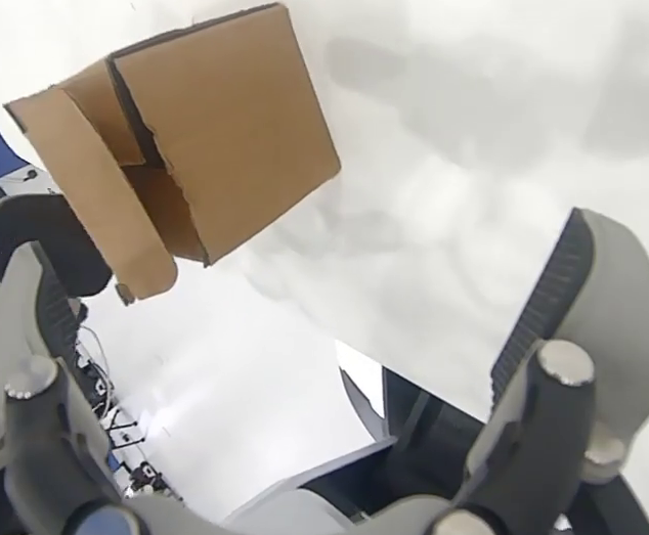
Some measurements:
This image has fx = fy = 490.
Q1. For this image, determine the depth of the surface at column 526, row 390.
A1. The depth is 79 mm.

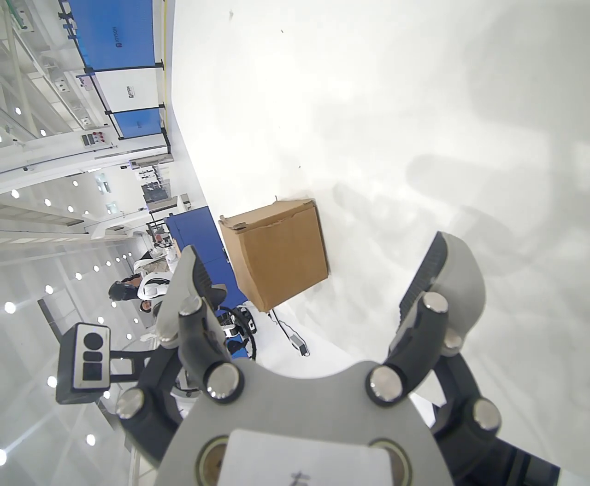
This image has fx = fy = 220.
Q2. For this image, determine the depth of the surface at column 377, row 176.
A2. The depth is 151 mm.

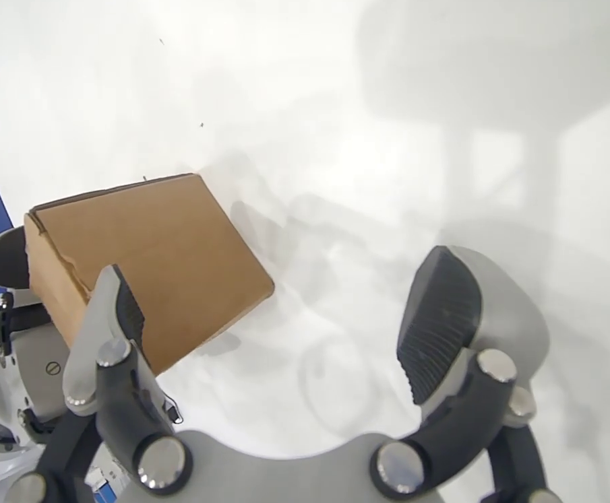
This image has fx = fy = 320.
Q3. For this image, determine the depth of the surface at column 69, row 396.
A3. The depth is 71 mm.

